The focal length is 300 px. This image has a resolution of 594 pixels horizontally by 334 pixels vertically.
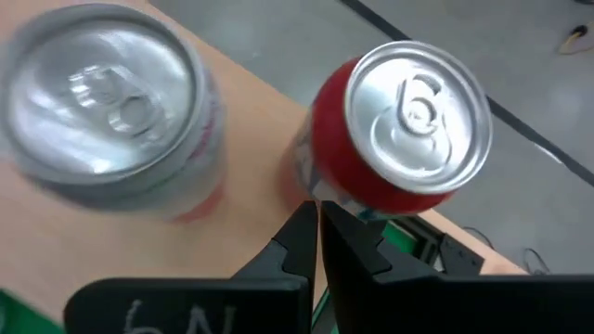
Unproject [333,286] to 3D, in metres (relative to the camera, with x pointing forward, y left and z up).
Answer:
(0.087, -0.011, -0.035)

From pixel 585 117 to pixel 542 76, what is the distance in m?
0.314

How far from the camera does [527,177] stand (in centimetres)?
145.5

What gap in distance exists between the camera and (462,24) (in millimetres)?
1585

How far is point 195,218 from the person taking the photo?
0.193m

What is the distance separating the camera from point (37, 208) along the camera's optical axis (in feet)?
0.582

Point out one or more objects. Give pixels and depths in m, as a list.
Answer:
- red can (394, 130): 0.092 m

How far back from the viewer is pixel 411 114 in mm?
93

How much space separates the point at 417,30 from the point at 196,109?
5.597ft

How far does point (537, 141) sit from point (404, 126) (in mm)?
1860

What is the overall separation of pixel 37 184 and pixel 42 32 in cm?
4.2

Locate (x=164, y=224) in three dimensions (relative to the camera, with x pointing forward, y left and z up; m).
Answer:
(0.188, 0.082, -0.037)

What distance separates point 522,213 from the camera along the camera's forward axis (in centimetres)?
140.7

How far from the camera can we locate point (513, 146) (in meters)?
1.481

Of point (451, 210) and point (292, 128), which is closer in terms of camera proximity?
point (292, 128)

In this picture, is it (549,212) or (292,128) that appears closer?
(292,128)

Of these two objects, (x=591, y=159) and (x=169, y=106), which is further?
(x=591, y=159)

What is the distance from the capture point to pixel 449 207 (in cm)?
133.8
